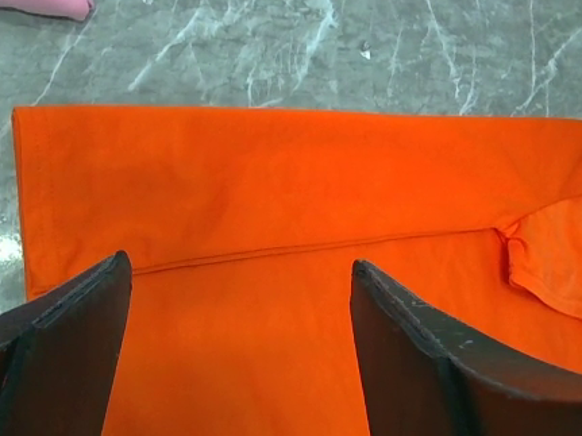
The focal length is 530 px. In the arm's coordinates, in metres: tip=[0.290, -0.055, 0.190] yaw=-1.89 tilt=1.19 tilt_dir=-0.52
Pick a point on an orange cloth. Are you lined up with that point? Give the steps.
Orange cloth: at (242, 213)
Spot straight below the gripper: (120, 308)
Error right in the image ~ 0.072 m
Error up in the image ~ 0.063 m
Image right, in the arm's axes = (cos(yaw), sin(yaw)) = (cos(-1.89), sin(-1.89)) = (-0.314, -0.949)
Image up, in the arm's axes = (-sin(yaw), cos(yaw)) = (0.949, -0.314)
Move = error right * image right + error up * image up = 0.072 * (-0.314, -0.949) + 0.063 * (0.949, -0.314) = (0.037, -0.088) m
Goal = tip + move = (0.290, -0.055) + (0.037, -0.088) = (0.327, -0.143) m
Distance to move = sqrt(0.037**2 + (-0.088)**2) = 0.095 m
Lined up (within 0.02 m)? 0.095 >= 0.02, so no
